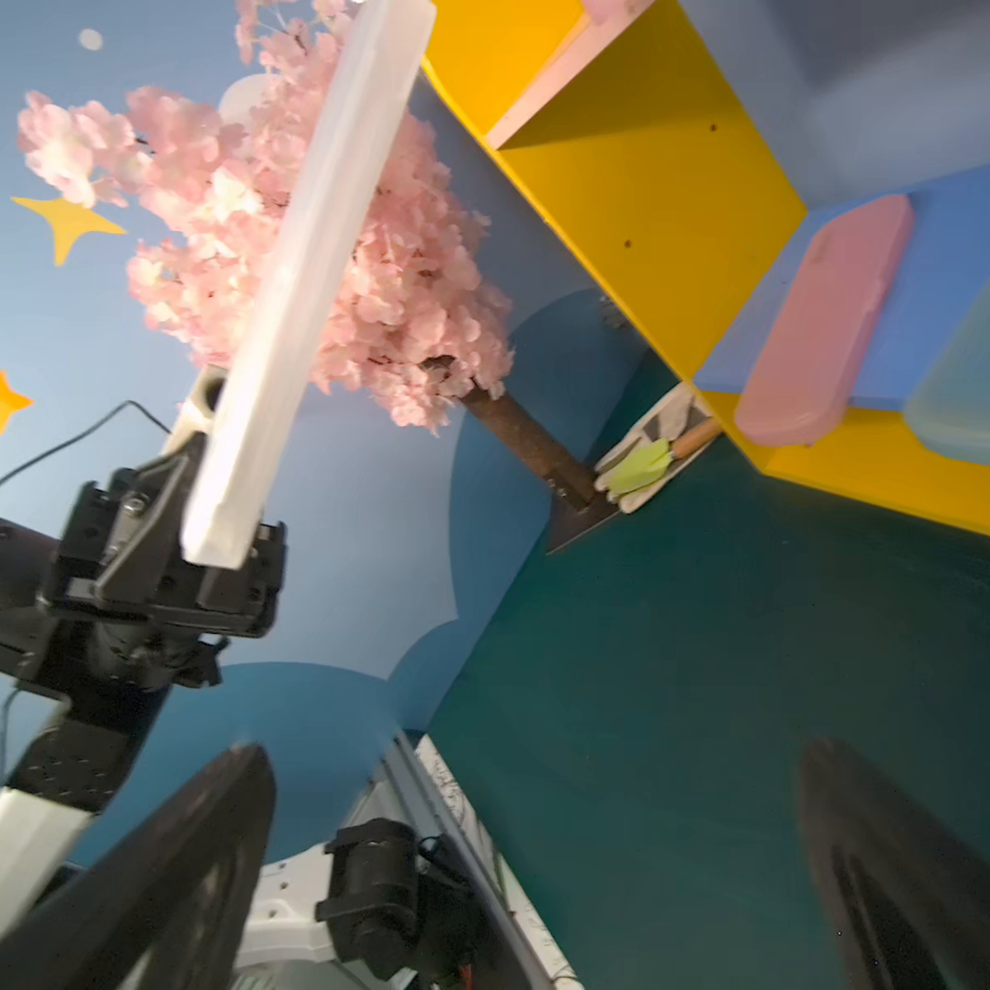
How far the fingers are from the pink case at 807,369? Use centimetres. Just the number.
37.6
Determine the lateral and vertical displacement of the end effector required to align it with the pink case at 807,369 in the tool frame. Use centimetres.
20.0 right, 3.1 down
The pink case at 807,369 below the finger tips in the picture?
no
